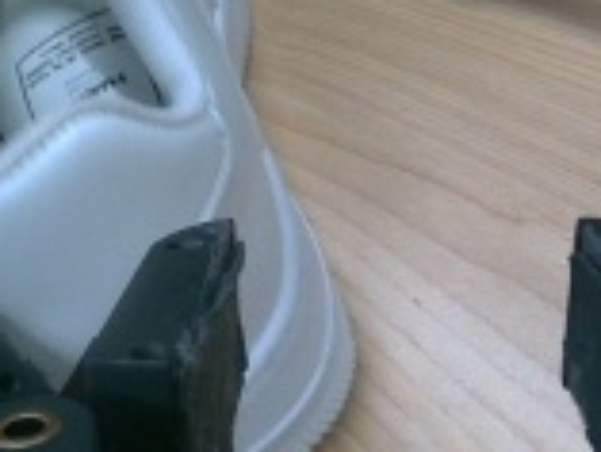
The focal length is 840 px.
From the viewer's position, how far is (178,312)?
79mm

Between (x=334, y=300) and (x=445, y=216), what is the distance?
45 mm

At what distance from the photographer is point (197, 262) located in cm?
9.2

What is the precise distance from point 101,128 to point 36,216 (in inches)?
0.76

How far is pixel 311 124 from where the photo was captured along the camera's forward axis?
0.872 ft

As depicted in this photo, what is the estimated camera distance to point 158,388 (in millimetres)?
70

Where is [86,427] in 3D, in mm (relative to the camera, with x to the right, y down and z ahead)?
(-17, 16, 68)

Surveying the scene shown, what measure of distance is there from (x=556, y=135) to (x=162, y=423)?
180mm

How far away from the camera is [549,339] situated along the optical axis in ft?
0.627

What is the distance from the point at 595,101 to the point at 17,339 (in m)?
0.162

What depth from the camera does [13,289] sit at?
15.1 cm

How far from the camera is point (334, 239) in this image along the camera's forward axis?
234mm

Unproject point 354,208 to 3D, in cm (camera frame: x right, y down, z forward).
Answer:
(1.6, -0.5, 23.8)

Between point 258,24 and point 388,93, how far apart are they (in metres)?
0.072

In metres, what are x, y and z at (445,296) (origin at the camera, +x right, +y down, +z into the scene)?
(0.037, 0.018, 0.209)

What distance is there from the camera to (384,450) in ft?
0.625

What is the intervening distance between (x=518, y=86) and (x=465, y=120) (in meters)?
0.019

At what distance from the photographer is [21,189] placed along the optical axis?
14.7 cm
